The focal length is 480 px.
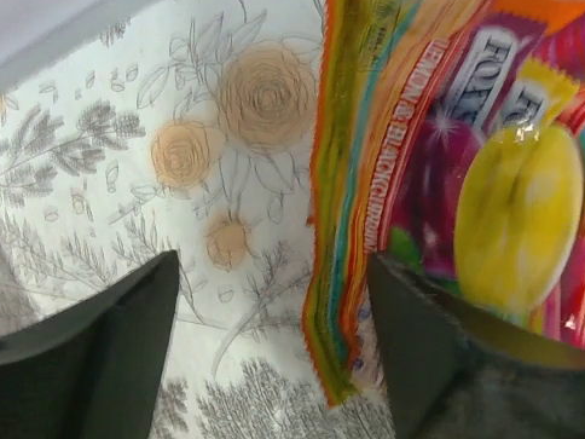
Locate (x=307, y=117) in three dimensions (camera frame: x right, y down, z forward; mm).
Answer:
(5, -36, 167)

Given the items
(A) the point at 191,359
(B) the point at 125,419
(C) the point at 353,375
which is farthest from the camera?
(A) the point at 191,359

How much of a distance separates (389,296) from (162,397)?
12.4cm

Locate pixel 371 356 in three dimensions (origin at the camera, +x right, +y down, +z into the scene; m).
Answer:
(0.028, 0.048, 0.169)

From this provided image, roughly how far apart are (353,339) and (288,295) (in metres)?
0.03

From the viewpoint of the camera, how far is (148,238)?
193 mm

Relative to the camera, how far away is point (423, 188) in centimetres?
13.0

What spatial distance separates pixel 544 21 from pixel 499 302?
0.07 metres

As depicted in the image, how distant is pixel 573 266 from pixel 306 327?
0.289ft

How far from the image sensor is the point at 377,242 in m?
0.14

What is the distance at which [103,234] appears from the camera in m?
0.20

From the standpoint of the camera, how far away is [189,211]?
0.19 metres

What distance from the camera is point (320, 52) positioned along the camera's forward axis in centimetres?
16.2

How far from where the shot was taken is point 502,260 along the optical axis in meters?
0.12

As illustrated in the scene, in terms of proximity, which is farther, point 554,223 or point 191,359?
point 191,359

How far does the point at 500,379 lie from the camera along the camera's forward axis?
0.06 metres

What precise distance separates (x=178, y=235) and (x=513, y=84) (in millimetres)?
129

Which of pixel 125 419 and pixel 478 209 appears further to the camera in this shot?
pixel 478 209

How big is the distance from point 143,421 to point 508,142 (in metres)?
0.11

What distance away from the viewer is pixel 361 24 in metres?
0.14

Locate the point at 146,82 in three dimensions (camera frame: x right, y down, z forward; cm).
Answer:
(-5.8, -5.4, 18.5)

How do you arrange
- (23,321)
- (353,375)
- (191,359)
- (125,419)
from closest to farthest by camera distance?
(125,419) → (353,375) → (191,359) → (23,321)

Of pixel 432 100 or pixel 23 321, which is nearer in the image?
pixel 432 100
